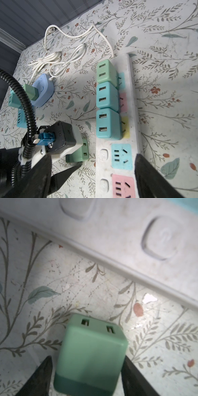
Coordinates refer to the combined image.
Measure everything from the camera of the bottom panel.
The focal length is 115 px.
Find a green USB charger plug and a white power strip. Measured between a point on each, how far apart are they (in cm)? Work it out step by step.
Green USB charger plug: at (91, 348), depth ≈ 7.0 cm
White power strip: at (116, 240), depth ≈ 5.5 cm
Gap across the image ≈ 5.6 cm
Depth gap = 7.0 − 5.5 = 1.5 cm
Distance = √(gap across the image² + depth gap²) = √(5.6² + 1.5²) = 5.8 cm
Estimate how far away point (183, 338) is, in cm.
9.0
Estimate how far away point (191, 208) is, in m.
0.051
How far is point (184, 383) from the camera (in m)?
0.096
